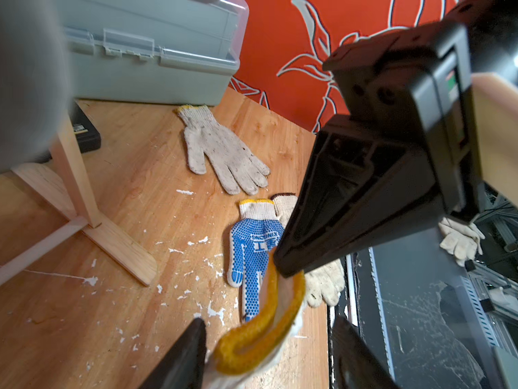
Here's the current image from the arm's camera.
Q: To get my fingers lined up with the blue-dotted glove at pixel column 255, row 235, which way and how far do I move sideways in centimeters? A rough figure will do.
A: left 2
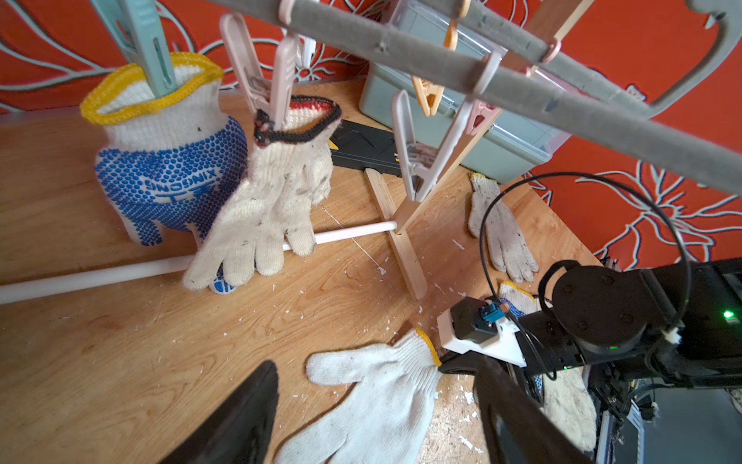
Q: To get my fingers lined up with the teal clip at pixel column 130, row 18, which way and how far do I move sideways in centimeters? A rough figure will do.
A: left 12
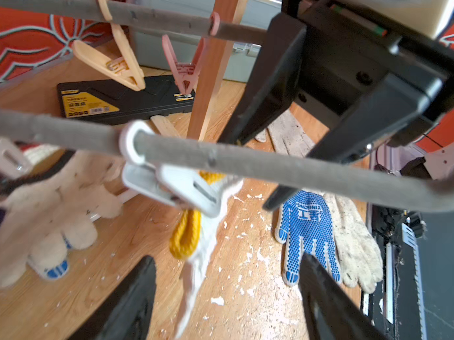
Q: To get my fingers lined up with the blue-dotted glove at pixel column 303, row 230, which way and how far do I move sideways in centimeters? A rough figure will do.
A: right 15
